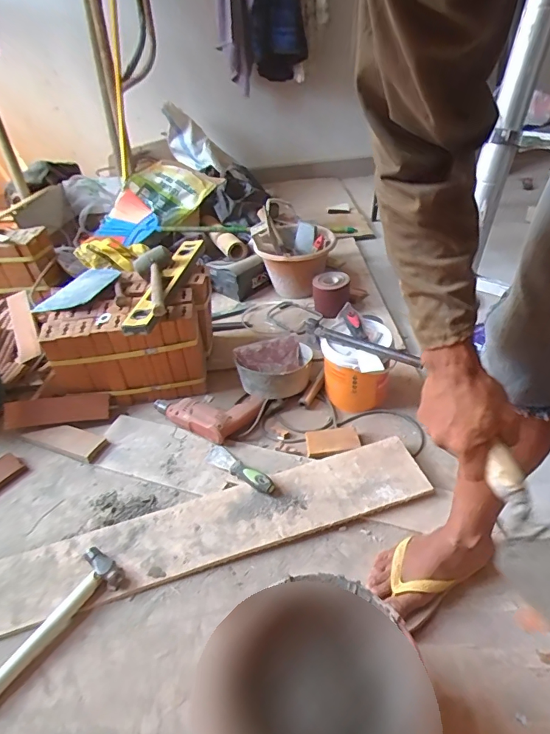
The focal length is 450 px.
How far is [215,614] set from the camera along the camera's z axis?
2.397 feet

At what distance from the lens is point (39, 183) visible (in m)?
1.814

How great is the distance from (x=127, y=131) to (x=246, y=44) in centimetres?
64.7

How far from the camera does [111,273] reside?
114.8cm

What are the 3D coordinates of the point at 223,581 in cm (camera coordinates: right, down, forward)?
(-8.8, 36.6, 76.7)

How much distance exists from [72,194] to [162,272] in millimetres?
1038

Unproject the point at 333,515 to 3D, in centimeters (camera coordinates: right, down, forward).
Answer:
(10.9, 27.6, 83.4)

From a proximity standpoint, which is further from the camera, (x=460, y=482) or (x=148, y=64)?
(x=148, y=64)

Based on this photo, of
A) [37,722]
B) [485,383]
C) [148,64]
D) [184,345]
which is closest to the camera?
[485,383]

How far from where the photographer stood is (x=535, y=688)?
0.621m

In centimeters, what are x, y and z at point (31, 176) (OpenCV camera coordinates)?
(-98.2, -76.9, 181.3)

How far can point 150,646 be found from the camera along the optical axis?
0.703 m

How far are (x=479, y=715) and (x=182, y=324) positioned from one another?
0.857 m

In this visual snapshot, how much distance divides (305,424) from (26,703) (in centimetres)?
67.7

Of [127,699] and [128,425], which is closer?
[127,699]

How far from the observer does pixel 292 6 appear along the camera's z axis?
5.842 feet

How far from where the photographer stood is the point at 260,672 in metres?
0.543

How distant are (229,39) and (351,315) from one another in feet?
5.090

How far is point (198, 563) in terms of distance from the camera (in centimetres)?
78.9

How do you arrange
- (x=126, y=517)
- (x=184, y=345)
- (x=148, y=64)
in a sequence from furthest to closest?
(x=148, y=64), (x=184, y=345), (x=126, y=517)

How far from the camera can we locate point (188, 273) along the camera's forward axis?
1.121m

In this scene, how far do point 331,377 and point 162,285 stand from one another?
0.446 metres

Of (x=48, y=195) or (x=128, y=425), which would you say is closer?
(x=128, y=425)
